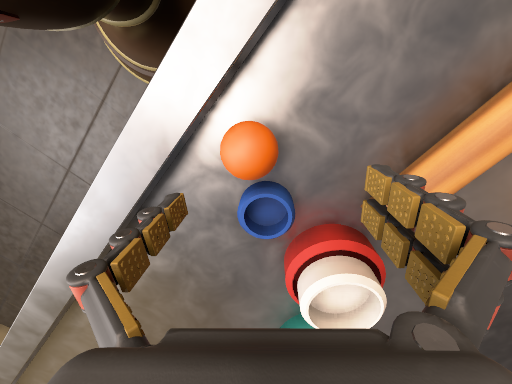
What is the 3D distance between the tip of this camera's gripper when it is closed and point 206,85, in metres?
0.150

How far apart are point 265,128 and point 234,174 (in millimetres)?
62

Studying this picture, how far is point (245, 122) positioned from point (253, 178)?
0.063 m

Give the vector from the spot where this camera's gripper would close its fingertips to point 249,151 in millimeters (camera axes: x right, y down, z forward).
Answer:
(-19, -47, 65)

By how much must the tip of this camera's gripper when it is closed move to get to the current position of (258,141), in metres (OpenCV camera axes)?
(-0.009, -0.058, 0.066)

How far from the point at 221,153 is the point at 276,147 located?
0.063 metres

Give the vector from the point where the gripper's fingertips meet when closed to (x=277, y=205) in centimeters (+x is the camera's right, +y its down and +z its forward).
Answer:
(1.9, 1.5, 15.5)

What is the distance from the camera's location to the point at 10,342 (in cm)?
44.6

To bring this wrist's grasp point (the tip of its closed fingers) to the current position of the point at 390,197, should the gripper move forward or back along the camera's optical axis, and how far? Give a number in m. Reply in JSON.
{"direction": "back", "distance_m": 0.043}

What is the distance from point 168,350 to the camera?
47 millimetres

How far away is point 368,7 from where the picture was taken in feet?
0.766

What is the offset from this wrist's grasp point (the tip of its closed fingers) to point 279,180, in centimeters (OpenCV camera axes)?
(2.1, -2.1, 14.8)

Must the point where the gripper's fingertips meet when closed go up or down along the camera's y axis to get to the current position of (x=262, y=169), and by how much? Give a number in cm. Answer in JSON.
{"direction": "up", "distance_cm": 3.0}

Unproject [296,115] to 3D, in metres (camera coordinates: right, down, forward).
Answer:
(0.051, -0.096, 0.280)

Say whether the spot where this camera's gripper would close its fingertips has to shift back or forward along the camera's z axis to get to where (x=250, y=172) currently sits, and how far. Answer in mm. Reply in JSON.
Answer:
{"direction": "forward", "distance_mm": 78}

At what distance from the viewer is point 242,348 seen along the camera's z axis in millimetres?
48

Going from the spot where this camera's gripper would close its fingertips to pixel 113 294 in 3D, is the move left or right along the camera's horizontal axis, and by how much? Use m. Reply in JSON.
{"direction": "left", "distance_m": 0.065}

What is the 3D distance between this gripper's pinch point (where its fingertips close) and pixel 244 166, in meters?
0.083

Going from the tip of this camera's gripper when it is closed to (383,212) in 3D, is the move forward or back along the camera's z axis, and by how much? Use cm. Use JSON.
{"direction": "back", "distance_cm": 2.6}

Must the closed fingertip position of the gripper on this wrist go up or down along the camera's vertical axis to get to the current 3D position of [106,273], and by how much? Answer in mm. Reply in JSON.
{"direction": "down", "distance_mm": 29}
